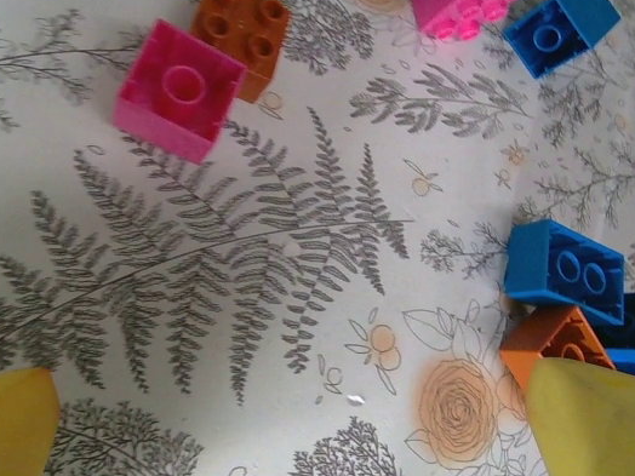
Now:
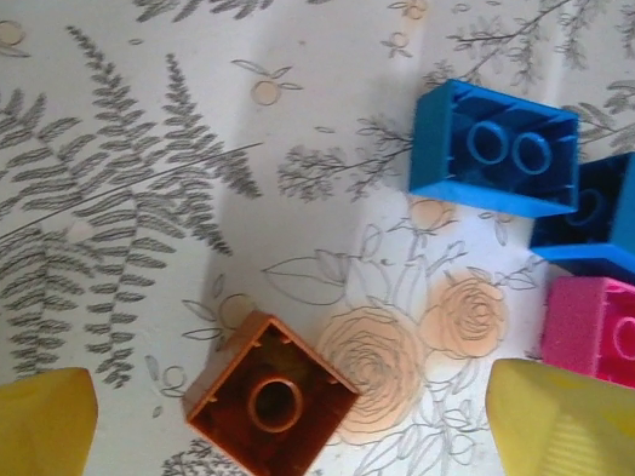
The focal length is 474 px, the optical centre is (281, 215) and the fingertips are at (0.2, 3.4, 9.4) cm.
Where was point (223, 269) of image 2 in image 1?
[377, 304]
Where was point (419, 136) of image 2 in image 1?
[516, 248]
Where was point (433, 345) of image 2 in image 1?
[504, 403]
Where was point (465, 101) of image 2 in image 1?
[555, 234]
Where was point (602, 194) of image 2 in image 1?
out of view
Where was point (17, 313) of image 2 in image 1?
[241, 296]
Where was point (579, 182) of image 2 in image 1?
[624, 304]
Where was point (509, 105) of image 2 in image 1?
[580, 242]
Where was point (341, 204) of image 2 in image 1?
[457, 278]
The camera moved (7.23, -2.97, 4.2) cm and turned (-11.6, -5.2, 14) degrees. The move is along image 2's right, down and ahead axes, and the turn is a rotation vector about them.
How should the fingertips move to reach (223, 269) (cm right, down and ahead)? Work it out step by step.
Same point in image 1: (377, 304)
Lens distortion: small
With the camera's turn undone = (377, 304) rotated by (11.6, 5.2, -14) degrees = (428, 178)
Parallax in x = 428 - 223 = 205 px
Pixels from centre = 428 - 281 = 147 px
Depth = (focal length * move right - pixels from centre * move ahead) / parallax = (474 * 7.23 - 147 * 4.2) / 205 = (3427.02 - 617.4) / 205 = 2809.62 / 205 = 13.7 cm
Right of the camera = (x - centre x) * depth / focal length = (223 - 281) * 13.7 / 474 = -1.7 cm
Down from the camera = (y - centre y) * depth / focal length = (269 - 215) * 13.7 / 474 = 1.6 cm
From the fingertips = (right, down, depth) - fingertips = (-1.7, 1.6, 13.7) - (0.2, 3.4, 9.4) = (-1.9, -1.8, 4.3) cm
Between the fingers? no
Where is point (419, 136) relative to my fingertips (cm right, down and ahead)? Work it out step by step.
Same point in image 1: (516, 248)
Lens distortion: small
With the camera's turn undone = (516, 248) rotated by (11.6, 5.2, -14) degrees = (566, 84)
Parallax in x = 566 - 419 = 147 px
Pixels from centre = 566 - 281 = 285 px
Depth = (focal length * move right - pixels from centre * move ahead) / parallax = (474 * 7.23 - 285 * 4.2) / 147 = (3427.02 - 1197) / 147 = 2230.02 / 147 = 15.2 cm
Right of the camera = (x - centre x) * depth / focal length = (419 - 281) * 15.2 / 474 = 4.4 cm
Down from the camera = (y - centre y) * depth / focal length = (136 - 215) * 15.2 / 474 = -2.5 cm
From the fingertips = (right, down, depth) - fingertips = (4.4, -2.5, 15.2) - (0.2, 3.4, 9.4) = (4.2, -5.9, 5.8) cm
Between the fingers? no
